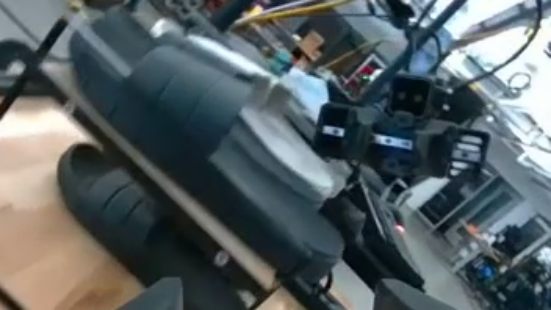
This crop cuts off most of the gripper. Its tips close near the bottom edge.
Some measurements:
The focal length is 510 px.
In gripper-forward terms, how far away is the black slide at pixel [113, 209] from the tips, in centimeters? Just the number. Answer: 35
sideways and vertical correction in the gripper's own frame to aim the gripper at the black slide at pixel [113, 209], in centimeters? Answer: 12 to the left, 10 down
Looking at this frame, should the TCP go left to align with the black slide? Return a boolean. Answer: true
